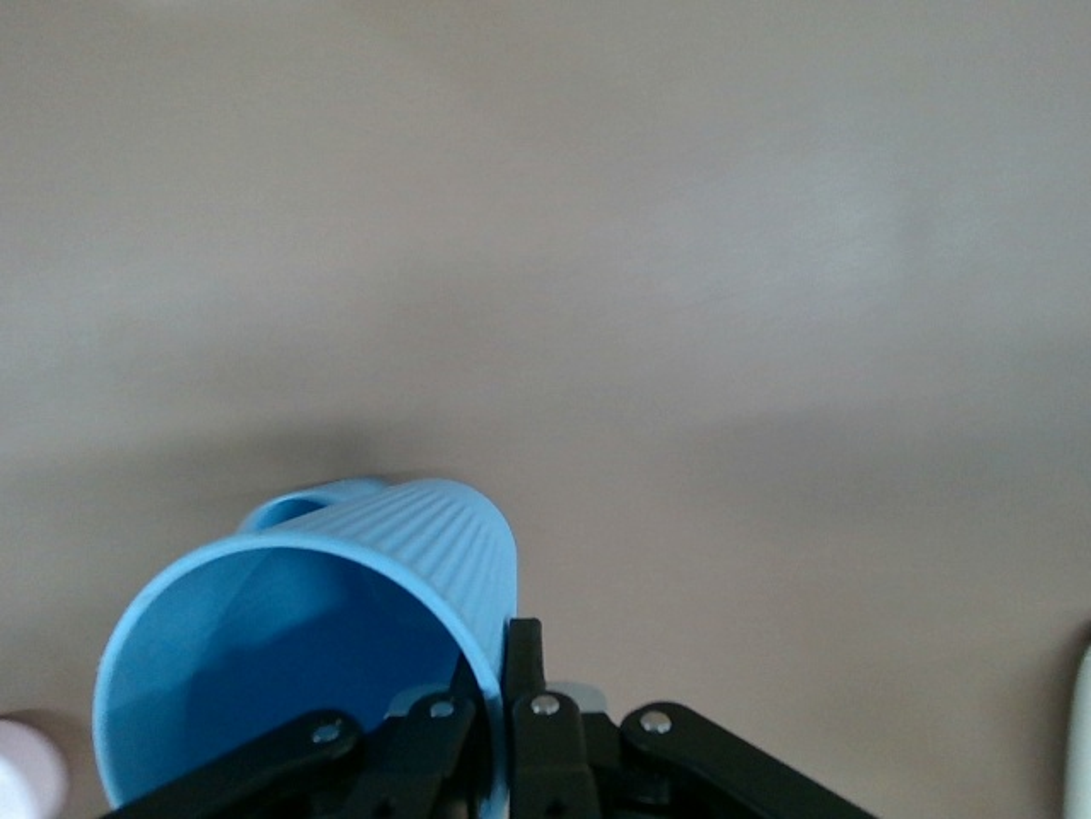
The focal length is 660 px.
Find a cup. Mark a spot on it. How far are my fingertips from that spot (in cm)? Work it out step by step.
Where the fingertips would meet: pixel (506, 652), depth ≈ 16.4 cm
Cup: pixel (346, 598), depth ≈ 20.8 cm
Ahead = object depth - fingertip depth = 20.8 - 16.4 = 4.4 cm
Right of the fingertips ≈ -5.3 cm
Down from the fingertips ≈ -0.1 cm
Total distance = √(ahead² + right² + down²) = √(4.4² + (-5.3)² + (-0.1)²) = 6.9 cm
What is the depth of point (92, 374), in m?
0.48
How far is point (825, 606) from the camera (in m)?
0.49
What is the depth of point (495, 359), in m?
0.47
